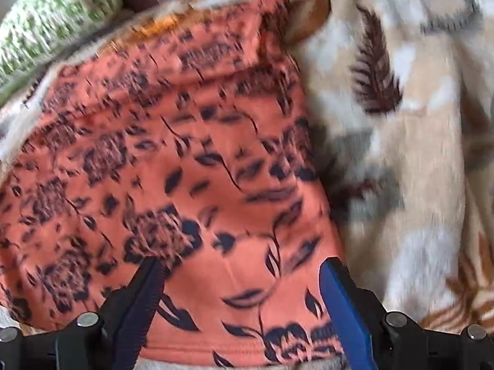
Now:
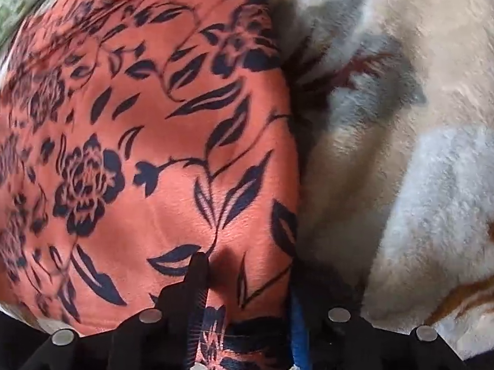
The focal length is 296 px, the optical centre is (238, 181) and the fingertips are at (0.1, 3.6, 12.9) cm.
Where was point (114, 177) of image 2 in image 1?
[192, 240]
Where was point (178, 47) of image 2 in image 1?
[242, 149]
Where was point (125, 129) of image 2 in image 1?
[202, 206]
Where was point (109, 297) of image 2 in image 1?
[184, 327]
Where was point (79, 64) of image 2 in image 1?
[145, 138]
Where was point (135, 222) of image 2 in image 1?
[211, 273]
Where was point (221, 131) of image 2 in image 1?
[282, 218]
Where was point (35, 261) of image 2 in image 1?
[103, 296]
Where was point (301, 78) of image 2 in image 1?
[331, 187]
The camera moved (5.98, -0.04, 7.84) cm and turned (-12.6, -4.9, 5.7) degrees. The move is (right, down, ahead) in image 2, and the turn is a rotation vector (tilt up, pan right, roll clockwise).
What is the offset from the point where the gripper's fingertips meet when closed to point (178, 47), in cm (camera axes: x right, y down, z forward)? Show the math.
Match in image 1: (242, 149)
Lens distortion: large, but it has little effect on this depth
With the camera's turn undone = (242, 149) rotated by (12.6, 4.9, -5.7) degrees = (262, 79)
Parallax in x = 262 - 178 = 84 px
Pixels from centre = 262 - 238 = 24 px
Depth = (focal length * move right - pixels from centre * move ahead) / parallax = (296 * 5.98 - 24 * 7.84) / 84 = (1770.08 - 188.16) / 84 = 1581.92 / 84 = 18.8 cm
Right of the camera: about -4.2 cm
Down from the camera: about -9.4 cm
Offset = (right, down, depth) - fingertips = (-4.2, -9.4, 18.8) - (0.1, 3.6, 12.9) = (-4.3, -13.0, 5.9) cm
Between the fingers? no
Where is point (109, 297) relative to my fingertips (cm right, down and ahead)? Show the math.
Match in image 1: (184, 327)
Lens distortion: too large to triangulate
Depth by eye: about 15.0 cm
Right of the camera: about -7.5 cm
Down from the camera: about 6.7 cm
Offset = (right, down, depth) - fingertips = (-7.5, 6.7, 15.0) - (0.1, 3.6, 12.9) = (-7.6, 3.1, 2.1) cm
Between the fingers? no
